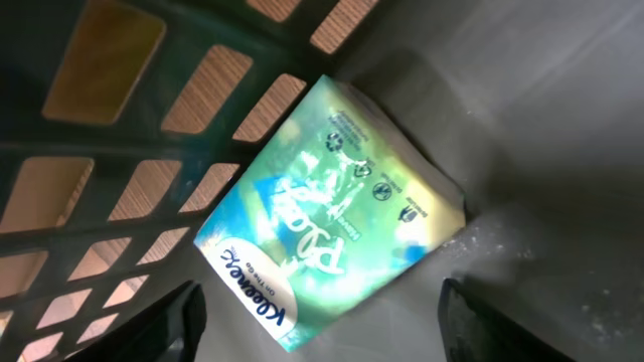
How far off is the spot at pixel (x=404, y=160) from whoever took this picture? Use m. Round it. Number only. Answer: 0.08
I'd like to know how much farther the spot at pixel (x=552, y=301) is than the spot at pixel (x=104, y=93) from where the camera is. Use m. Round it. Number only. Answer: 0.03
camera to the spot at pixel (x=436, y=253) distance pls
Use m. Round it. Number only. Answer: 0.10
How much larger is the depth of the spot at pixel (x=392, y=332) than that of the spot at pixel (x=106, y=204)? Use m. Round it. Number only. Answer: 0.03
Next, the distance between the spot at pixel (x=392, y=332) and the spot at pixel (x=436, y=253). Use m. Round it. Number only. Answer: 0.03
